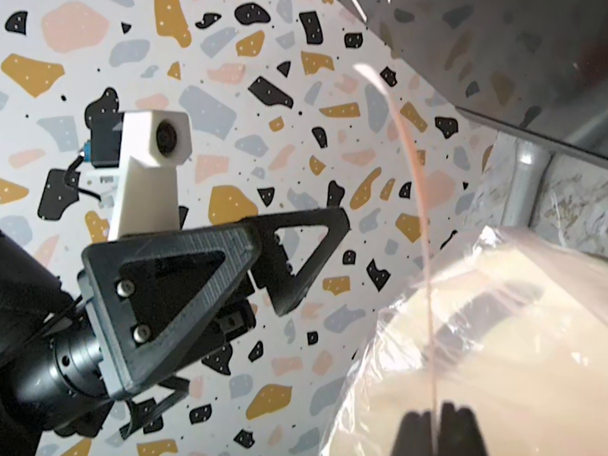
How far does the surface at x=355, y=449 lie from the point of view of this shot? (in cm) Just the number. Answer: 31.3
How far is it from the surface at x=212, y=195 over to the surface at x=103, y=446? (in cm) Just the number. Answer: 30.3
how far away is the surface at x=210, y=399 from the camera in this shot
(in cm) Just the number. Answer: 79.8
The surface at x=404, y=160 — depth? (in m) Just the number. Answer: 0.785
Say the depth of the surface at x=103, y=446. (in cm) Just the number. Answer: 77.8
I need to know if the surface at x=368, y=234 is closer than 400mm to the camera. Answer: nope
